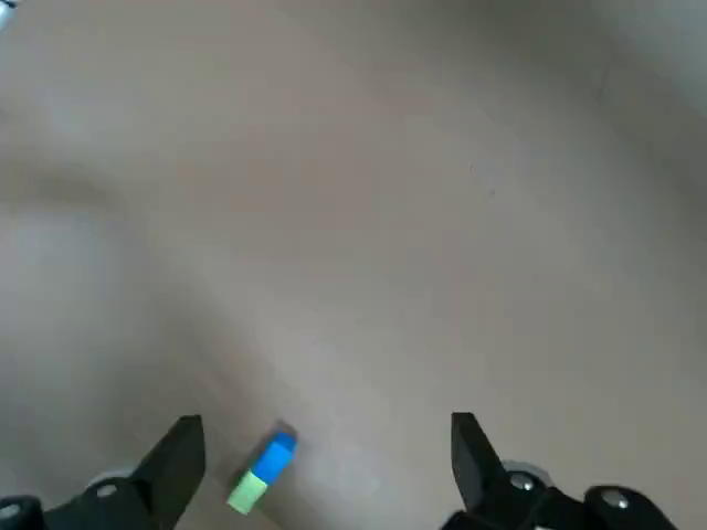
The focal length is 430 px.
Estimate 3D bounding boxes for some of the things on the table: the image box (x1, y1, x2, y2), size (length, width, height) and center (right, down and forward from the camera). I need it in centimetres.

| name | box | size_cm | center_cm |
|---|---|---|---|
| blue and green block | [226, 433, 296, 515] | [8.0, 2.4, 2.6] | [-8.1, 18.4, 38.0] |

